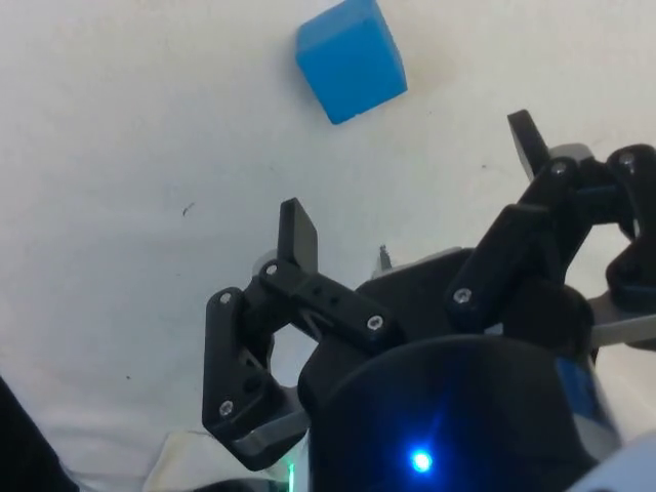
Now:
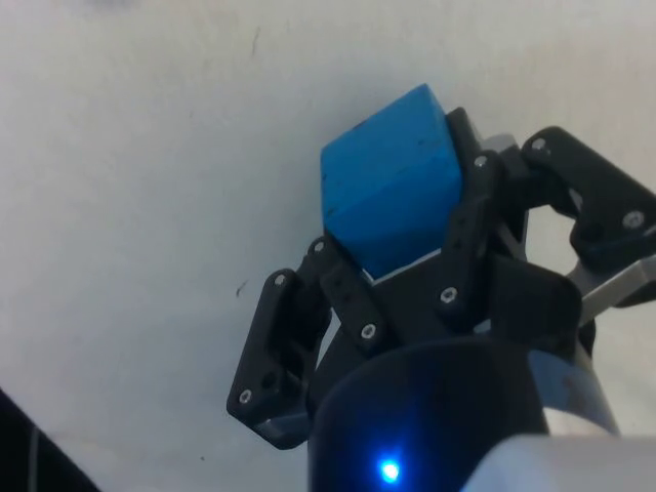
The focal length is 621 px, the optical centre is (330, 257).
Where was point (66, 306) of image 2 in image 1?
[22, 212]
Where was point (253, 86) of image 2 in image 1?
[222, 23]
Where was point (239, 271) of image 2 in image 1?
[188, 191]
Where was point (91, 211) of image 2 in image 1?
[62, 121]
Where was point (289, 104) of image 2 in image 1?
[251, 42]
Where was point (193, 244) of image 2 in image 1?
[150, 162]
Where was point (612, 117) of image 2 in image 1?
[503, 86]
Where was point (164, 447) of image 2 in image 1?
[95, 362]
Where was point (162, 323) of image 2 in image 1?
[111, 236]
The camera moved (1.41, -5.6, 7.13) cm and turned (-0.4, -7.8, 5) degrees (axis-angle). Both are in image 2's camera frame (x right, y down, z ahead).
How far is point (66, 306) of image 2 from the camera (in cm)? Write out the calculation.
Match in image 1: (22, 212)
Lens distortion: small
Corrected for the turn = (22, 212) rotated by (0.4, 7.8, -5) degrees = (118, 232)
Parallax in y = 232 - 306 = -74 px
Pixels from centre = 232 - 257 = -25 px
Depth = (focal length * move down - pixels from centre * move ahead) / parallax = (621 * (-5.6) - (-25) * 7.13) / (-74) = (-3477.6 - (-178.25)) / (-74) = -3299.35 / (-74) = 44.6 cm
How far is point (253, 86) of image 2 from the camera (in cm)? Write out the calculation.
Match in image 1: (222, 23)
Lens distortion: small
Corrected for the turn = (222, 23) rotated by (0.4, 7.8, -5) degrees = (288, 28)
Parallax in y = 28 - 86 = -58 px
Pixels from centre = 28 - 257 = -229 px
Depth = (focal length * move down - pixels from centre * move ahead) / parallax = (621 * (-5.6) - (-229) * 7.13) / (-58) = (-3477.6 - (-1632.77)) / (-58) = -1844.83 / (-58) = 31.8 cm
